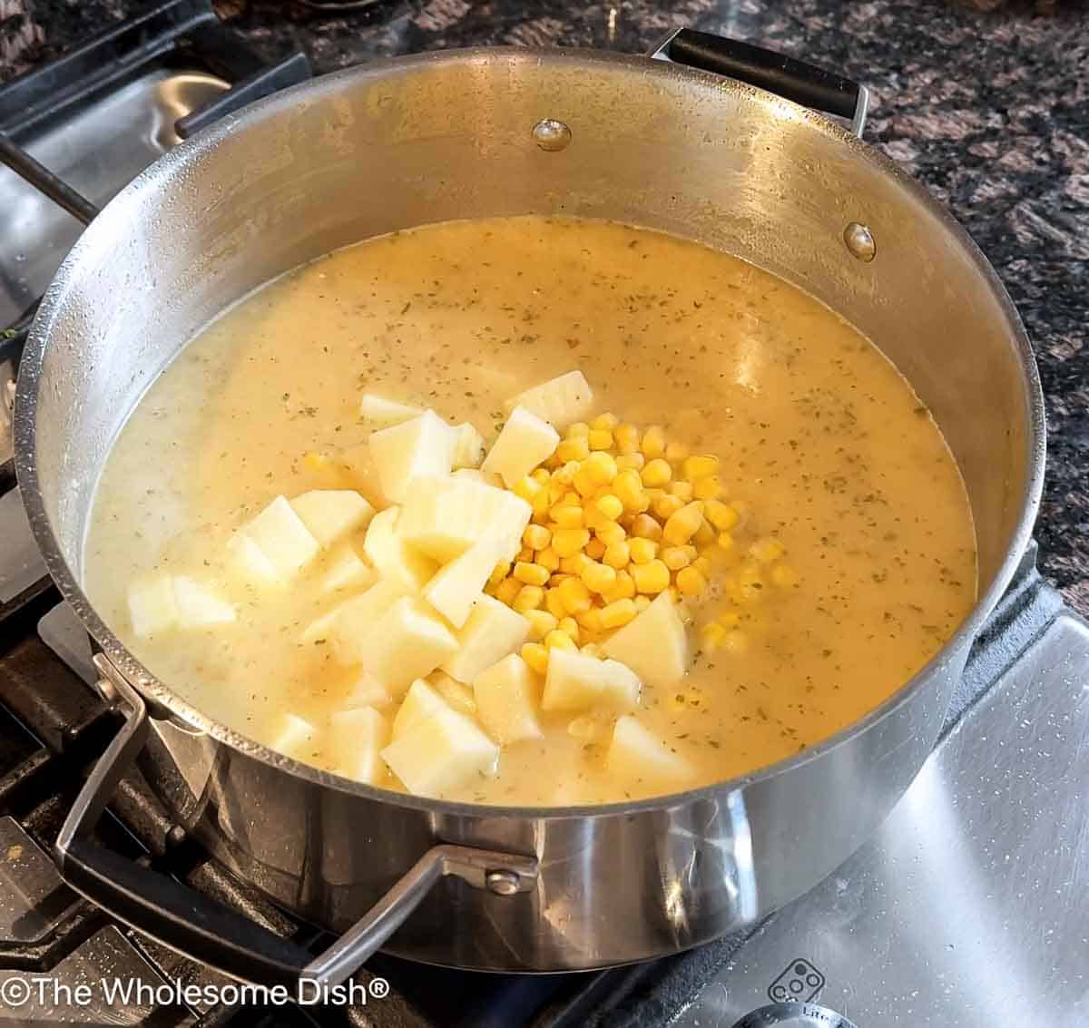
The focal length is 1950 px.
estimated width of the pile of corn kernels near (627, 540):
81 millimetres.
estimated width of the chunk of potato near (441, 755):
29 millimetres.
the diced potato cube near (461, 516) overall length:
36 millimetres.
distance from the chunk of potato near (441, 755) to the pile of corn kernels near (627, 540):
96 millimetres.
